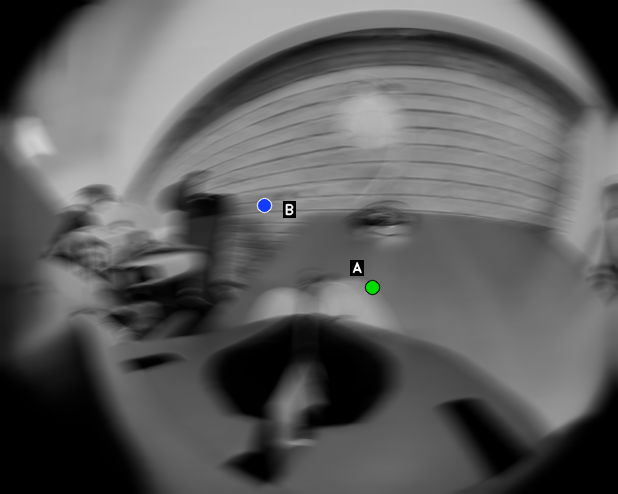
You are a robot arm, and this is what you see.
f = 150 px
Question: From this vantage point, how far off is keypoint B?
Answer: about 71.2 cm

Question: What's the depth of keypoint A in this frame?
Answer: about 23.2 cm

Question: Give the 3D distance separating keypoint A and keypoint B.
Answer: about 65.0 cm

